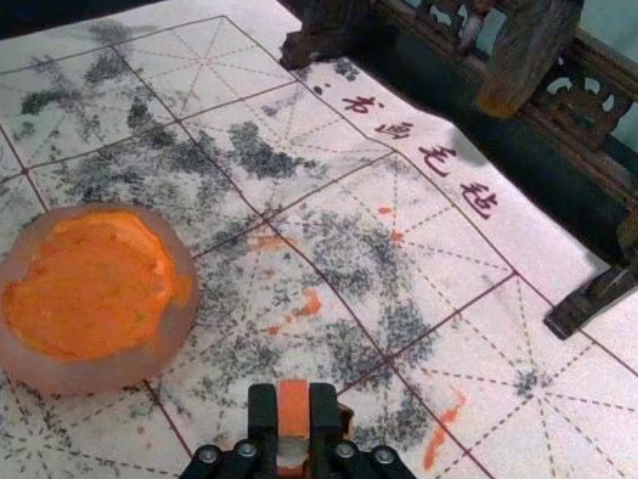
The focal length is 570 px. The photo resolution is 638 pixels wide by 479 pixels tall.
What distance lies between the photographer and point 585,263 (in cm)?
33.0

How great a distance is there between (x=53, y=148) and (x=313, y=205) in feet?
0.516

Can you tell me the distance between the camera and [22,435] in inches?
8.60

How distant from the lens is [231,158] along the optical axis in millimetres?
340

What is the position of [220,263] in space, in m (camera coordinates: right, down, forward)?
(-0.052, 0.012, 0.290)

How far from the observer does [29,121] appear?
33.0 cm

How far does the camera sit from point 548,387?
275 millimetres

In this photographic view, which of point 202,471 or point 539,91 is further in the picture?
point 539,91

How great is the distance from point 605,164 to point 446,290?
102 mm

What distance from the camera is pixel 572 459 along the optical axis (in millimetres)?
254

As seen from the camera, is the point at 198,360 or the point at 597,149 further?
the point at 597,149

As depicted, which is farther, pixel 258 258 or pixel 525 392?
pixel 258 258

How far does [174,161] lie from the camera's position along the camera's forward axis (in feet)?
1.087

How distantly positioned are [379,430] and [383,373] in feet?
0.088

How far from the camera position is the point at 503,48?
0.285 m

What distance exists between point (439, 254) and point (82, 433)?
19.7 centimetres

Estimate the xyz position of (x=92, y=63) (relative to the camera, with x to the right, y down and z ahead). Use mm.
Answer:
(-159, -124, 379)
